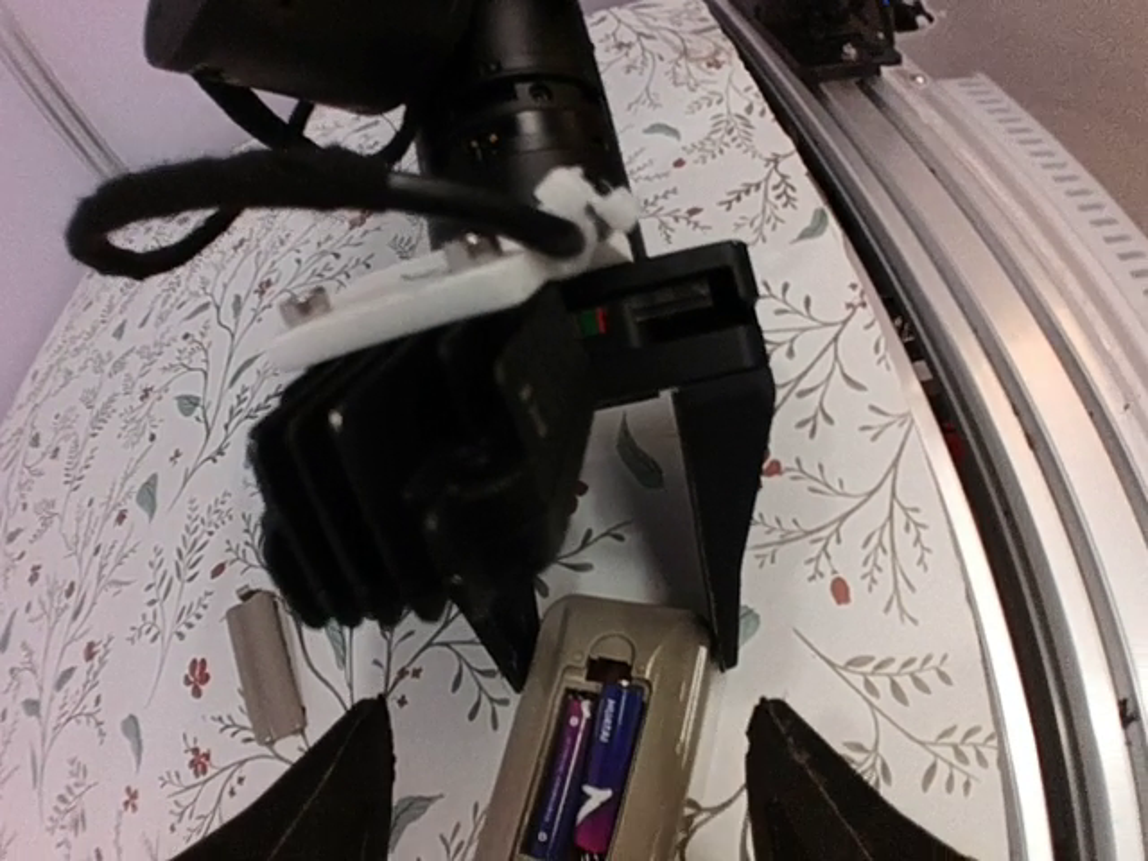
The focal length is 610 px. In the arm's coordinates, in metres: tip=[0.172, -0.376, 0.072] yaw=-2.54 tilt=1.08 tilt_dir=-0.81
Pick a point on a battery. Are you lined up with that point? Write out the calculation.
Battery: pixel (619, 707)
Where the gripper would land if lowered straight down: (628, 750)
Offset right in the picture ~ -0.001 m
Offset up in the picture ~ 0.011 m
Picture right, in the arm's axes = (cos(yaw), sin(yaw)) = (cos(-2.54), sin(-2.54)) = (-0.824, -0.566)
Picture up, in the arm's axes = (-sin(yaw), cos(yaw)) = (0.566, -0.824)
Move = offset right * picture right + offset up * picture up = -0.001 * (-0.824, -0.566) + 0.011 * (0.566, -0.824) = (0.007, -0.008) m
New position = tip + move = (0.172, -0.376) + (0.007, -0.008) = (0.179, -0.384) m
Distance to move = sqrt(0.007**2 + (-0.008)**2) = 0.011 m
Lined up (within 0.02 m)? 0.011 < 0.02, so yes
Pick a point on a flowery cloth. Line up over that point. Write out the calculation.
Flowery cloth: pixel (130, 537)
Where the gripper would land if lowered straight down: (628, 750)
Offset right in the picture ~ -0.264 m
Offset up in the picture ~ 0.089 m
Picture right, in the arm's axes = (cos(yaw), sin(yaw)) = (cos(-2.54), sin(-2.54)) = (-0.824, -0.566)
Picture up, in the arm's axes = (-sin(yaw), cos(yaw)) = (0.566, -0.824)
Move = offset right * picture right + offset up * picture up = -0.264 * (-0.824, -0.566) + 0.089 * (0.566, -0.824) = (0.268, 0.076) m
New position = tip + move = (0.172, -0.376) + (0.268, 0.076) = (0.440, -0.300) m
Distance to move = sqrt(0.268**2 + 0.076**2) = 0.279 m
Lined up already (within 0.02 m)? 0.279 >= 0.02, so no
